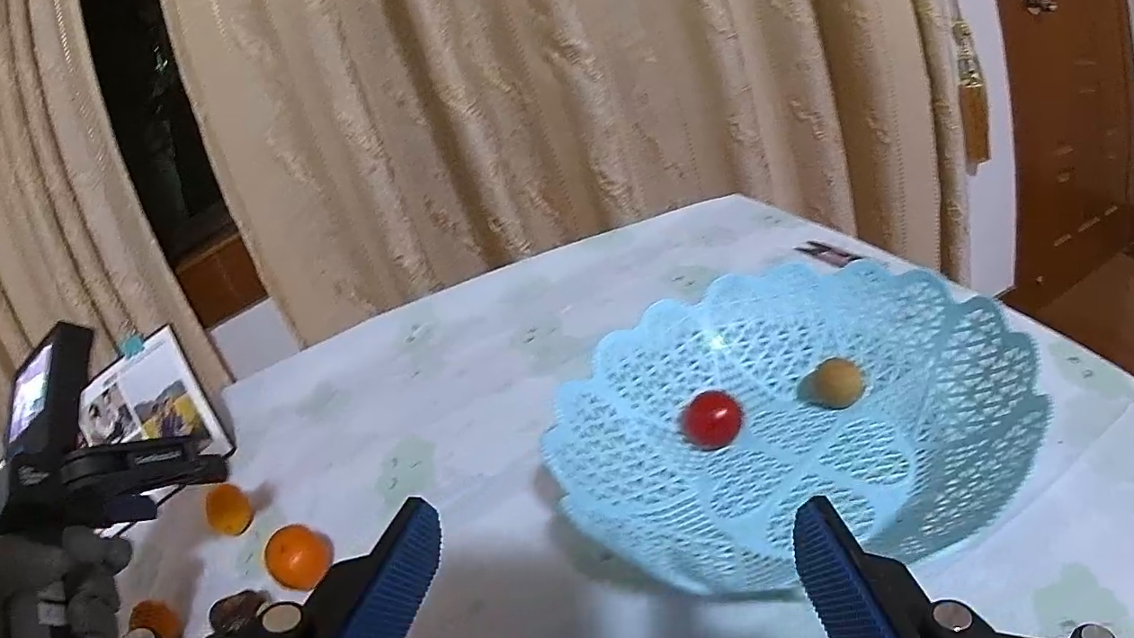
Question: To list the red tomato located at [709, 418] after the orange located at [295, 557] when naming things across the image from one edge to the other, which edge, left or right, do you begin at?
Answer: left

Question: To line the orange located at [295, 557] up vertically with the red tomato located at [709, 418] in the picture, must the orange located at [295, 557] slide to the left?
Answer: no

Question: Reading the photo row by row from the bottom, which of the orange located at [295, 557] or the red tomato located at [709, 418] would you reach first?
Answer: the orange

